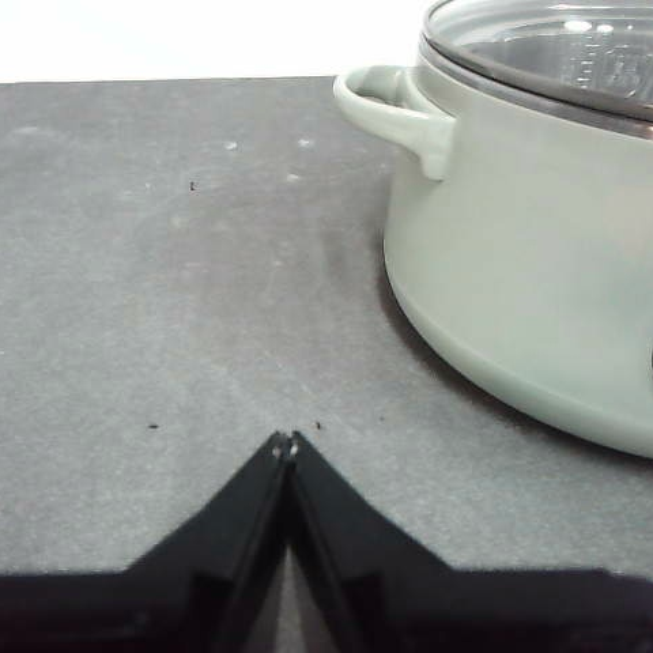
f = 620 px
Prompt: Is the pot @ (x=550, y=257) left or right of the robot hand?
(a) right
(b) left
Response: (a) right

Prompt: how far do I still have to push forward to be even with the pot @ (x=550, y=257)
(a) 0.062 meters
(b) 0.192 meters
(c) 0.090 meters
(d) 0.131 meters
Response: (c) 0.090 meters

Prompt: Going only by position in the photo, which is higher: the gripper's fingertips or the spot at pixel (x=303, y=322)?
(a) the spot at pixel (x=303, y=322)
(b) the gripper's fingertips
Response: (a) the spot at pixel (x=303, y=322)

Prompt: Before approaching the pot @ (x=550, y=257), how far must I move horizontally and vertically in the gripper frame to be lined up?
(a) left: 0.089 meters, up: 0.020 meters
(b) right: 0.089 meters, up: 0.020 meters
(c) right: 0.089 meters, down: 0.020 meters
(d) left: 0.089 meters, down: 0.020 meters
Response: (b) right: 0.089 meters, up: 0.020 meters

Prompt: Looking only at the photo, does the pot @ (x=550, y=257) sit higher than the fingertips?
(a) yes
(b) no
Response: (a) yes

